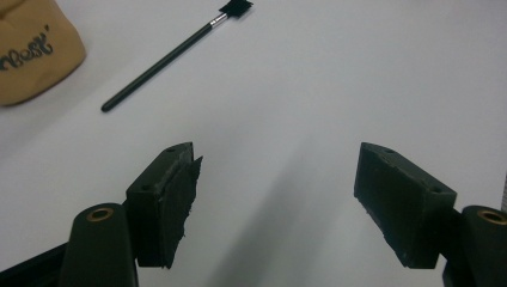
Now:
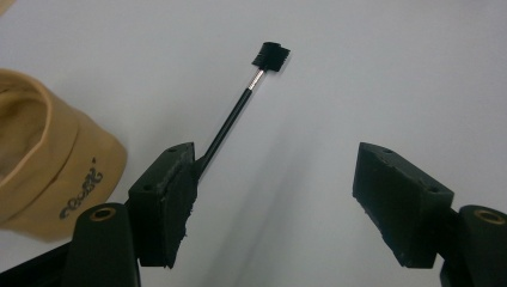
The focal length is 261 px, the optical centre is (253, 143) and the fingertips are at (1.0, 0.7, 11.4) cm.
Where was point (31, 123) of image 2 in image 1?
out of view
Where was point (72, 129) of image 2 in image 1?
out of view
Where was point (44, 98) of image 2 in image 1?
out of view
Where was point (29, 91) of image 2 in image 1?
out of view
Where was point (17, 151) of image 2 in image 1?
out of view
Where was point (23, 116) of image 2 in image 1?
out of view
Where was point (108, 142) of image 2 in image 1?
[67, 26]
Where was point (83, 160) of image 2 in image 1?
[34, 18]
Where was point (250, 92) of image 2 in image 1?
[211, 27]
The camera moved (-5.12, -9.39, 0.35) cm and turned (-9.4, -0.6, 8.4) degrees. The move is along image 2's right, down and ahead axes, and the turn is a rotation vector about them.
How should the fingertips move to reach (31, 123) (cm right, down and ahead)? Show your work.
In image 1: out of view, so can't triangulate
Depth ≈ 17.1 cm
Right of the camera ≈ -14.8 cm
Down from the camera ≈ -1.3 cm
From the fingertips = (right, down, depth) - fingertips = (-14.8, -1.3, 17.1) - (1.0, 0.7, 11.4) = (-15.8, -2.0, 5.7) cm
Between the fingers? no
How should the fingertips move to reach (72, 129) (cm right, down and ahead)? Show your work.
In image 1: out of view, so can't triangulate
Depth ≈ 13.7 cm
Right of the camera = (x - centre x) × depth / focal length = (72 - 253) × 13.7 / 261 = -9.5 cm
Down from the camera = (y - centre y) × depth / focal length = (129 - 143) × 13.7 / 261 = -0.7 cm
From the fingertips = (right, down, depth) - fingertips = (-9.5, -0.7, 13.7) - (1.0, 0.7, 11.4) = (-10.5, -1.4, 2.3) cm
Between the fingers? no
